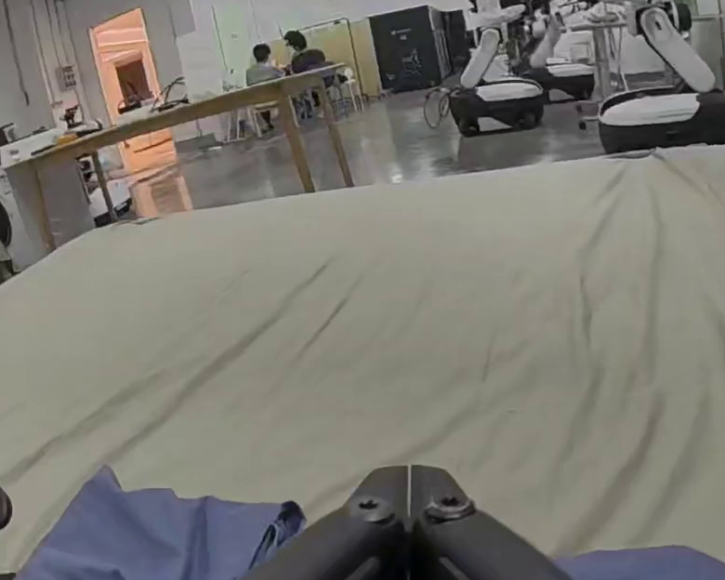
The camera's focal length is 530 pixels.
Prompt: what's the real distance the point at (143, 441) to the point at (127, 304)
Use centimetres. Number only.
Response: 43.1

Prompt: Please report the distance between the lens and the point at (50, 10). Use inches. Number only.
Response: 257.5

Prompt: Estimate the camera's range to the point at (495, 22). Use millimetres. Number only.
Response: 3370

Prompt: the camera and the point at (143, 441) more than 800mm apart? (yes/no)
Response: no

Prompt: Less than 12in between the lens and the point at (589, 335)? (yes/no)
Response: no

